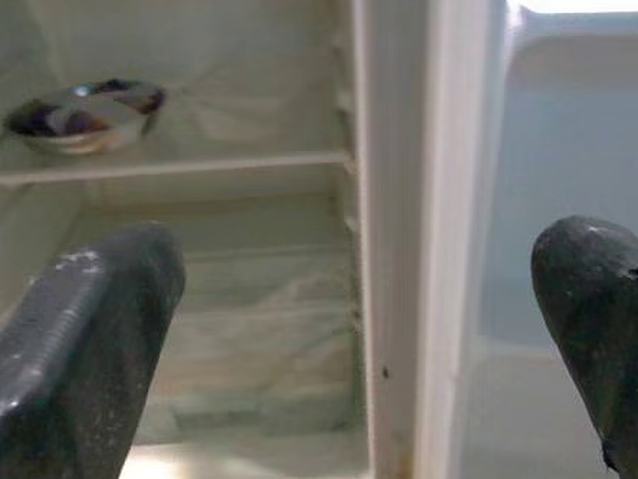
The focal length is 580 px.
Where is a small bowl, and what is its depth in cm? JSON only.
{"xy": [79, 120], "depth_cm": 57.5}
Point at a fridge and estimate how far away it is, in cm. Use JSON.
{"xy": [414, 69], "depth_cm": 35.7}
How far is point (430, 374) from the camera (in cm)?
40.2
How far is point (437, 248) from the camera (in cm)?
34.4
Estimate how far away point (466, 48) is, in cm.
26.8
